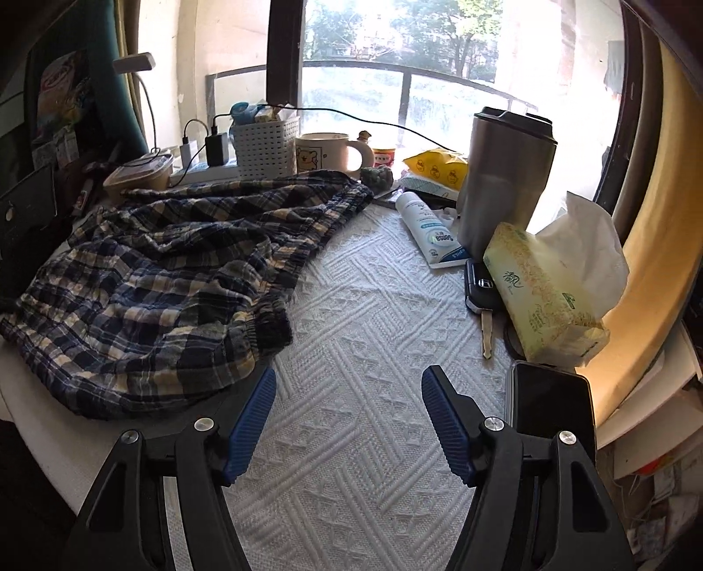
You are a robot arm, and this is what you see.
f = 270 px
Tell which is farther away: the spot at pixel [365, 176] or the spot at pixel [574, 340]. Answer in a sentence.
Of the spot at pixel [365, 176] and the spot at pixel [574, 340], the one with the larger depth is the spot at pixel [365, 176].
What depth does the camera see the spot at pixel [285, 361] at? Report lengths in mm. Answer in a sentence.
The range from the camera to the spot at pixel [285, 361] is 178 millimeters.
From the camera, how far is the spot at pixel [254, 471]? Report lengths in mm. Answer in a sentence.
The spot at pixel [254, 471] sits 121 millimeters from the camera.
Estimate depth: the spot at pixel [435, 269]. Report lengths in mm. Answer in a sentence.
The spot at pixel [435, 269] is at a depth of 258 millimeters.
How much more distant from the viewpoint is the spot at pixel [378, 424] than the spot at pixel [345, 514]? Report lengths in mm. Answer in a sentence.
Seen from the camera, the spot at pixel [378, 424] lies further off than the spot at pixel [345, 514] by about 40 millimeters.
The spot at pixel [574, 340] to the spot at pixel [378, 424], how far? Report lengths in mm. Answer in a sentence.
Measured point to point, the spot at pixel [574, 340] and the spot at pixel [378, 424] are 147 millimeters apart.
